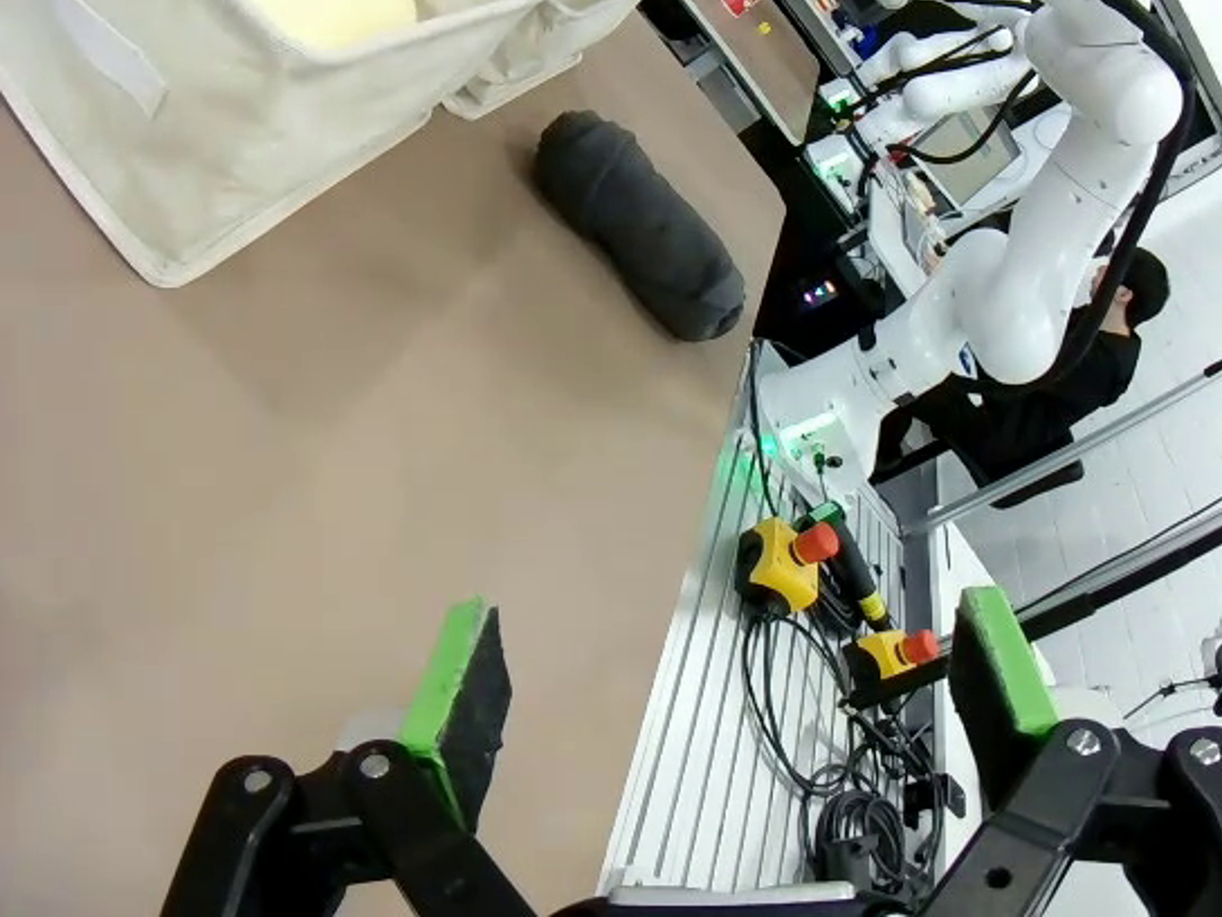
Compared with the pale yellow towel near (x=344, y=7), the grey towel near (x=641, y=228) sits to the right in the photo.
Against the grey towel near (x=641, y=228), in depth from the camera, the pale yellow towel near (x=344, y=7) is closer.
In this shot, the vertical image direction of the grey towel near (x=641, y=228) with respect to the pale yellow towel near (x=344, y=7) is down.
